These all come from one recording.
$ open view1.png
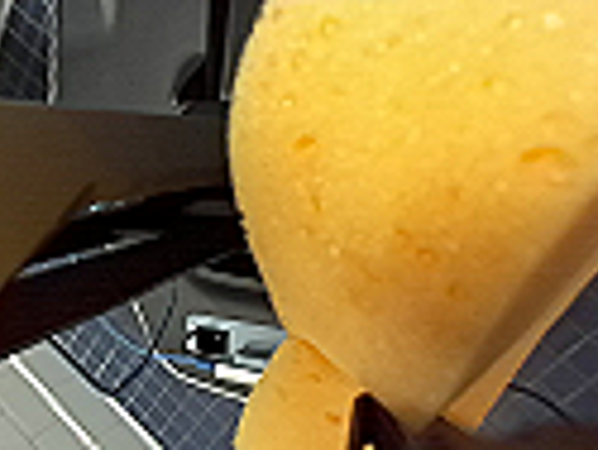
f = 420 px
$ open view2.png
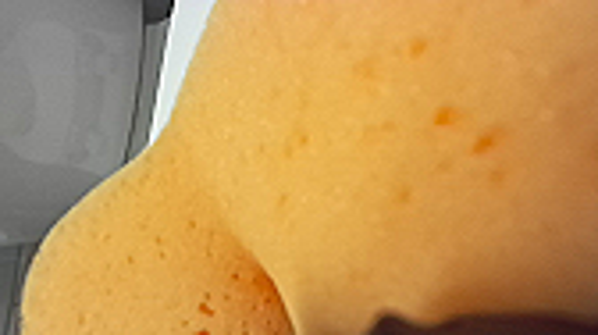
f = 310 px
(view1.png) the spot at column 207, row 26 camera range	44.3cm.
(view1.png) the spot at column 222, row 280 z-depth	42.0cm.
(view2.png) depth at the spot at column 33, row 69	30.3cm.
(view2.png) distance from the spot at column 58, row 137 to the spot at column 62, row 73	6.6cm.
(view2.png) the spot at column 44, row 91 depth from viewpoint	31.1cm.
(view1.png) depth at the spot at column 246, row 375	41.9cm.
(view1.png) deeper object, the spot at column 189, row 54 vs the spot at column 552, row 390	The spot at column 552, row 390.
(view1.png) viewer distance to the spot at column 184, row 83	43.6cm.
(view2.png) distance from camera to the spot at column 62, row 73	31.8cm.
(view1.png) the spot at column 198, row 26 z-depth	44.5cm.
